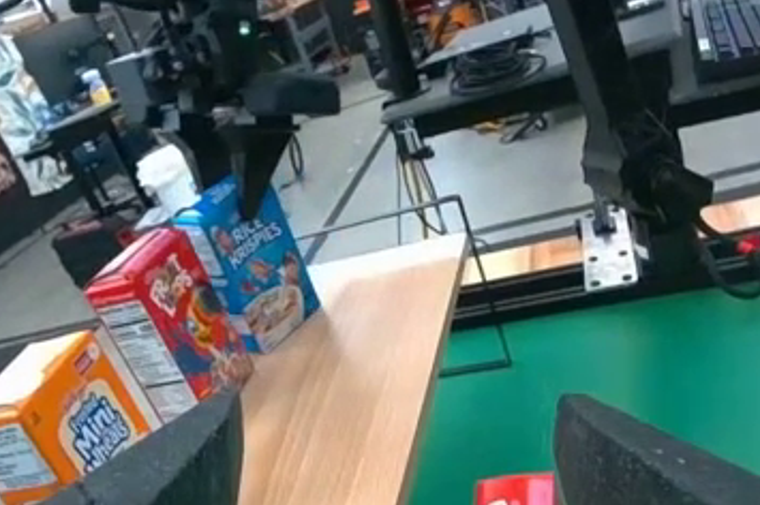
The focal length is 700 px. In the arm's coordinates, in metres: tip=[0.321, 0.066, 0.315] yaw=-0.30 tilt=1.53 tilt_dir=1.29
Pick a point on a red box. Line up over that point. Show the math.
Red box: at (153, 298)
Where the gripper would land: below the picture
Offset right in the picture ≈ -0.157 m
Offset up in the picture ≈ 0.311 m
Picture right, in the arm's axes = (cos(yaw), sin(yaw)) = (cos(-0.30), sin(-0.30)) = (0.955, -0.296)
Picture up, in the arm's axes = (-sin(yaw), cos(yaw)) = (0.296, 0.955)
Move = offset right × picture right + offset up × picture up = -0.157 × (0.955, -0.296) + 0.311 × (0.296, 0.955) = (-0.058, 0.343) m
Goal = tip + move = (0.321, 0.066) + (-0.058, 0.343) = (0.263, 0.409) m
Length of the move = √((-0.058)² + 0.343²) = 0.348 m
Lined up before moving (within 0.02 m)? 0.348 ≥ 0.02, so no
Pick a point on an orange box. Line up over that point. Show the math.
Orange box: at (48, 422)
Where the gripper would land: below the picture
Offset right in the picture ≈ -0.178 m
Offset up in the picture ≈ 0.182 m
Picture right, in the arm's axes = (cos(yaw), sin(yaw)) = (cos(-0.30), sin(-0.30)) = (0.955, -0.296)
Picture up, in the arm's axes = (-sin(yaw), cos(yaw)) = (0.296, 0.955)
Move = offset right × picture right + offset up × picture up = -0.178 × (0.955, -0.296) + 0.182 × (0.296, 0.955) = (-0.116, 0.226) m
Goal = tip + move = (0.321, 0.066) + (-0.116, 0.226) = (0.205, 0.292) m
Length of the move = √((-0.116)² + 0.226²) = 0.254 m
Lined up before moving (within 0.02 m)? 0.254 ≥ 0.02, so no
